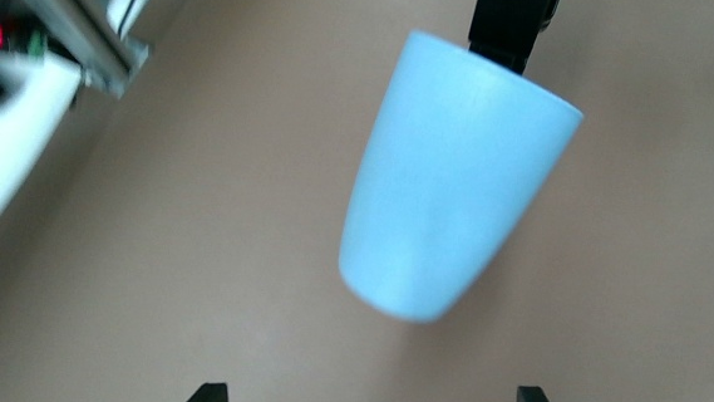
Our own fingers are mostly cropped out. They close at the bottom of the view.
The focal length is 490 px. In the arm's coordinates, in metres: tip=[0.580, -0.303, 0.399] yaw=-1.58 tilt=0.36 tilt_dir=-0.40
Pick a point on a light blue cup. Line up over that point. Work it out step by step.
Light blue cup: at (467, 141)
Spot straight below the gripper: (349, 351)
Gap right in the image ≈ 0.044 m
Gap up in the image ≈ 0.103 m
Image right, in the arm's axes = (cos(yaw), sin(yaw)) = (cos(-1.58), sin(-1.58)) = (-0.009, -1.000)
Image up, in the arm's axes = (-sin(yaw), cos(yaw)) = (1.000, -0.009)
Move = gap right · image right + gap up · image up = 0.044 · (-0.009, -1.000) + 0.103 · (1.000, -0.009) = (0.103, -0.045) m
Target = tip + move = (0.580, -0.303) + (0.103, -0.045) = (0.683, -0.348) m
Distance to move = √(0.103² + (-0.045)²) = 0.112 m
Lined up to begin with (within 0.02 m)? 0.112 ≥ 0.02, so no
